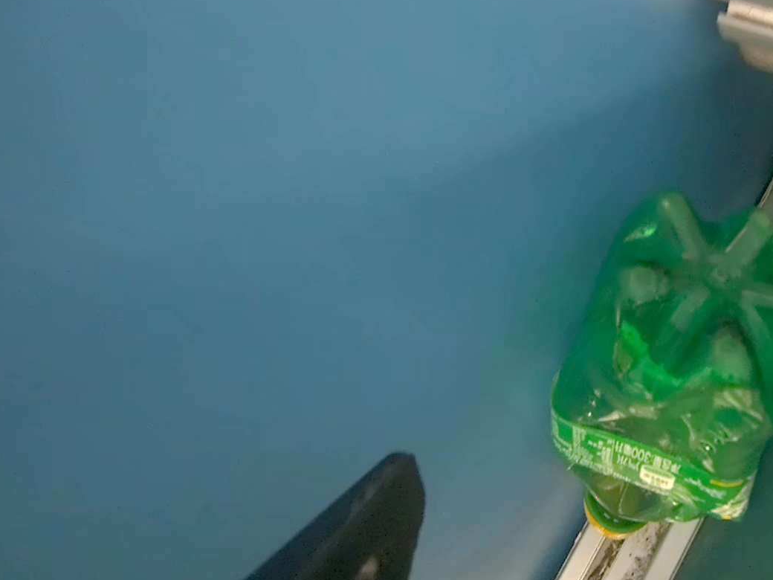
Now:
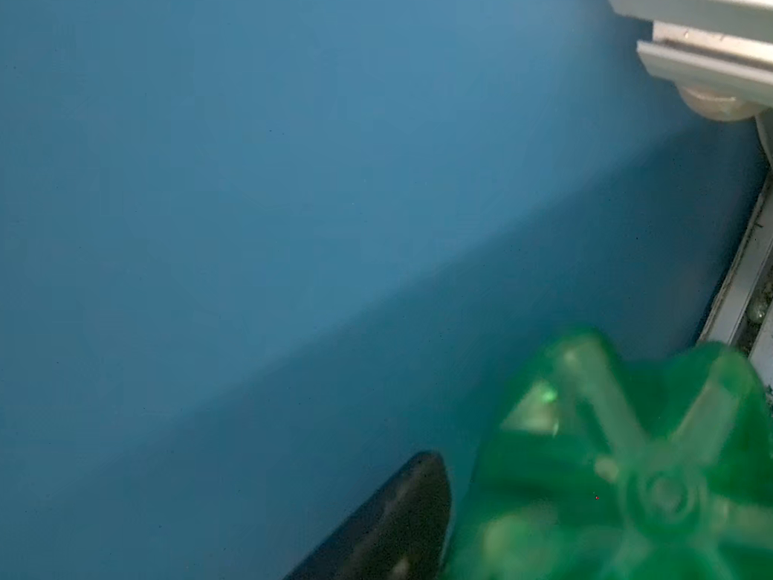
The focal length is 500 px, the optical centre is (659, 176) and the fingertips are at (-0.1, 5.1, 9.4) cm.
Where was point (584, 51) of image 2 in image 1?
[678, 16]
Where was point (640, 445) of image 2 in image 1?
[706, 251]
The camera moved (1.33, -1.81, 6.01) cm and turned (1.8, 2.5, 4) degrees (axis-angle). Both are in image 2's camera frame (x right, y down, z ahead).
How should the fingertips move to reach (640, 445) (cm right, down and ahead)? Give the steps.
Match in image 1: (706, 251)
Lens distortion: small
With the camera's turn undone = (706, 251) rotated by (-1.8, -2.5, -4) degrees = (690, 264)
Disparity in y = 264 - 445 = -181 px
Pixels from centre = 264 - 176 = 88 px
Depth = (focal length * move down - pixels from centre * move ahead) / disparity = (500 * (-1.81) - 88 * 6.01) / (-181) = (-905 - 528.88) / (-181) = -1433.88 / (-181) = 7.9 cm
Right of the camera ≈ -0.3 cm
Down from the camera ≈ 3.9 cm
From the fingertips = (right, down, depth) - fingertips = (-0.3, 3.9, 7.9) - (-0.1, 5.1, 9.4) = (-0.2, -1.2, -1.5) cm
Between the fingers? maybe
